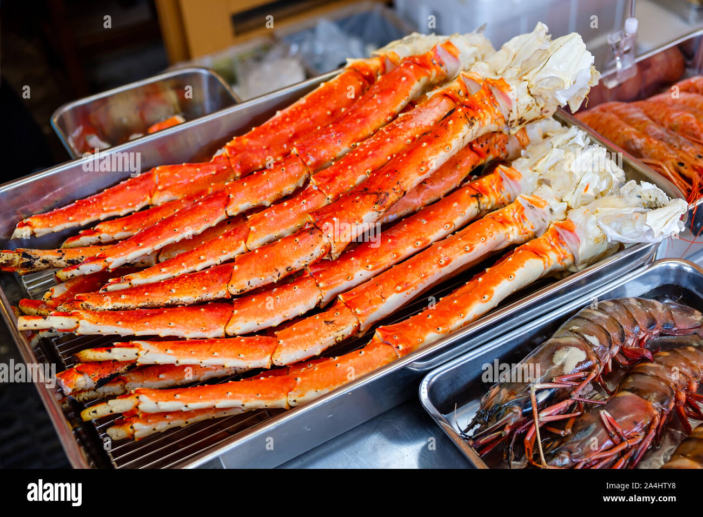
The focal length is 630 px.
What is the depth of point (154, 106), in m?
0.857
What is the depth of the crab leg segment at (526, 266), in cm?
52.5
